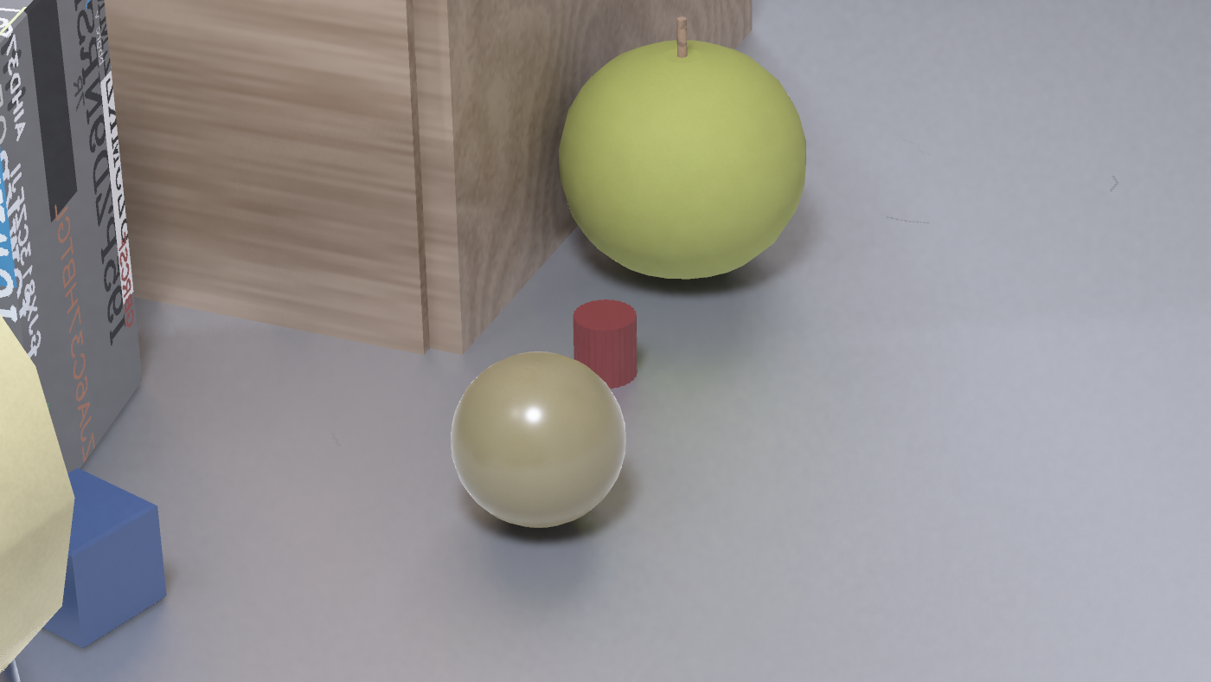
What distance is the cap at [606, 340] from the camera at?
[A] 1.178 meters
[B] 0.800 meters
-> [B] 0.800 meters
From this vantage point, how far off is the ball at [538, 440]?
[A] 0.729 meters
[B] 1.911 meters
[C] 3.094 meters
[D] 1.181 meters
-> [A] 0.729 meters
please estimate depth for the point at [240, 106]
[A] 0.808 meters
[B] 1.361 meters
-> [A] 0.808 meters
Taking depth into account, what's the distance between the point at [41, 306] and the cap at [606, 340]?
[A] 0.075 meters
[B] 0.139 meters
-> [B] 0.139 meters
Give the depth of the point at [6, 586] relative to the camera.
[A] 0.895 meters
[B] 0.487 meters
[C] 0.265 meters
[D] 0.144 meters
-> [B] 0.487 meters
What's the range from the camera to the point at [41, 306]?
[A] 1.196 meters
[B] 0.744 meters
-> [B] 0.744 meters
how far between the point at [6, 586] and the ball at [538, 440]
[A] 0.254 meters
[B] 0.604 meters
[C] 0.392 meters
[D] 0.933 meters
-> [A] 0.254 meters
